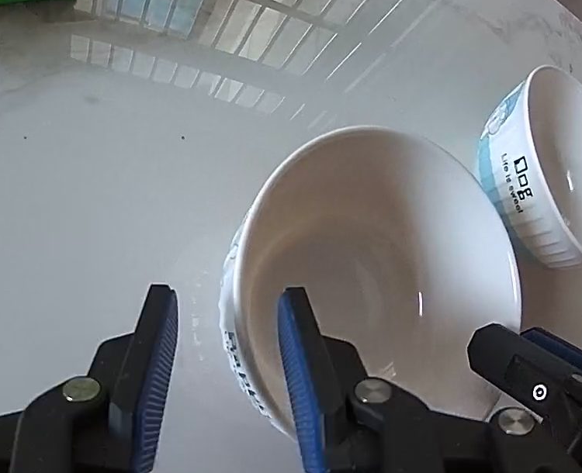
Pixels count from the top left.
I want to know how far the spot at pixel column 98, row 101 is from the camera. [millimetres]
about 184 millimetres

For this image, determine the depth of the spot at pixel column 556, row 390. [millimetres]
about 125 millimetres

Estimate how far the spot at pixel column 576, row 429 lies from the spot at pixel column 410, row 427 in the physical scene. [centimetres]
about 6.7 centimetres

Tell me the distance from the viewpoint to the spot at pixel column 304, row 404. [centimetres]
about 8.7 centimetres

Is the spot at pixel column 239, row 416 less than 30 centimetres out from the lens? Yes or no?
yes

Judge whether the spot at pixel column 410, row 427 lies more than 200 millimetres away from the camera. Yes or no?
no

